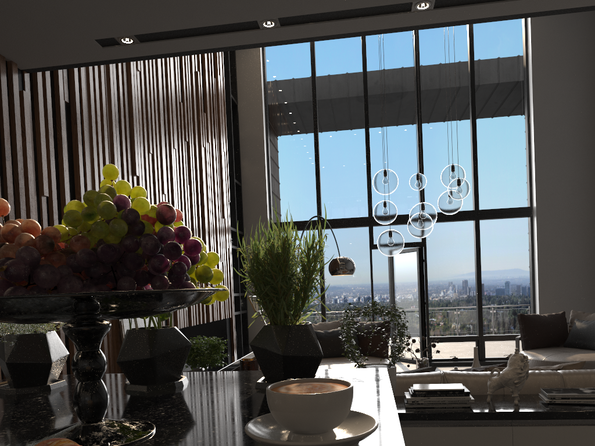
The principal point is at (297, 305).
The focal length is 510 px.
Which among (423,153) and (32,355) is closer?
(32,355)

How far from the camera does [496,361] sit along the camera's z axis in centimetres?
816

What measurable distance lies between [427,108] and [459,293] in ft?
10.2

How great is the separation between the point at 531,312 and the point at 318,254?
8.24 meters

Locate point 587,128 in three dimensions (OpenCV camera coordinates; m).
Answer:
(4.47, -2.74, 7.84)

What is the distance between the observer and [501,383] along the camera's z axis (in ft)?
8.68

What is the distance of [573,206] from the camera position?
7.90m

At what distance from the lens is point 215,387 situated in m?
0.98

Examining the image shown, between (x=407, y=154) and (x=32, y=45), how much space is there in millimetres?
6788

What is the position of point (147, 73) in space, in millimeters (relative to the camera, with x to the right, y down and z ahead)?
(-1334, -2072, 4534)

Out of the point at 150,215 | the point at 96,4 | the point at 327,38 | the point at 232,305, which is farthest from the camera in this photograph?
the point at 232,305

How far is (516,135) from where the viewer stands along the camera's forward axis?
8.24m

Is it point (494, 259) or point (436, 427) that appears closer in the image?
point (436, 427)

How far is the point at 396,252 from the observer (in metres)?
4.49

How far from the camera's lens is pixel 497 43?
823 cm

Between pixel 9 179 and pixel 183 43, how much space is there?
1174mm

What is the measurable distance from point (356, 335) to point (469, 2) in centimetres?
492

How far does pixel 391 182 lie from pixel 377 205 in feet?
1.27

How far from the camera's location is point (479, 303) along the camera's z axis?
8.31 m

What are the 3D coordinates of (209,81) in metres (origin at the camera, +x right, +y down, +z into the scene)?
(-1.11, -2.83, 6.41)

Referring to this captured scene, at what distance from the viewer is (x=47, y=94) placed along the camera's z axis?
3066 millimetres

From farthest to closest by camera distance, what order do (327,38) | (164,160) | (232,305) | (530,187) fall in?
(530,187)
(232,305)
(164,160)
(327,38)

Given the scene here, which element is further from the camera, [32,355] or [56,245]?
[32,355]
